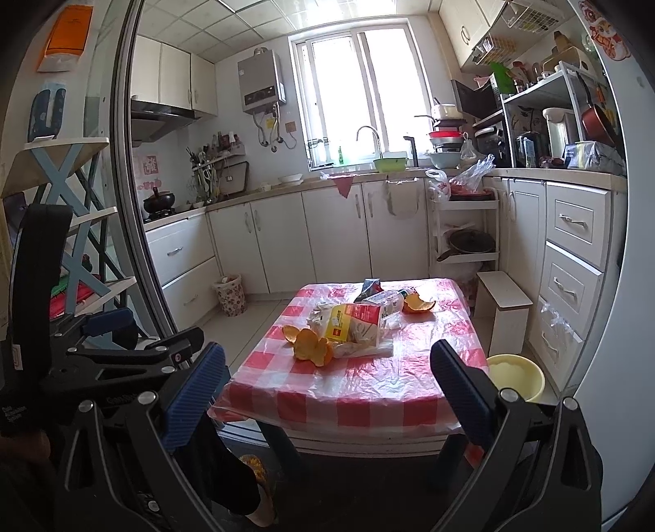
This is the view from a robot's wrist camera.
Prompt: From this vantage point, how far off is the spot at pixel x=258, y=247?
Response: about 5.5 feet

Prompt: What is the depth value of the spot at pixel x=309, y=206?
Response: about 4.9 feet

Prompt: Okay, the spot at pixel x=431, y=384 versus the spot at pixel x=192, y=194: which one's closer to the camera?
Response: the spot at pixel x=431, y=384

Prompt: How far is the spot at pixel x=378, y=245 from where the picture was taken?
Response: about 4.9 feet

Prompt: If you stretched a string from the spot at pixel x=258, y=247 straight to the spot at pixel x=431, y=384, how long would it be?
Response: about 4.9 feet

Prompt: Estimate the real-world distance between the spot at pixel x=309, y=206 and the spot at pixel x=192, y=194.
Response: about 4.2 feet

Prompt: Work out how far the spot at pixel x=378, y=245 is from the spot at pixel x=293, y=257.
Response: about 1.8 feet

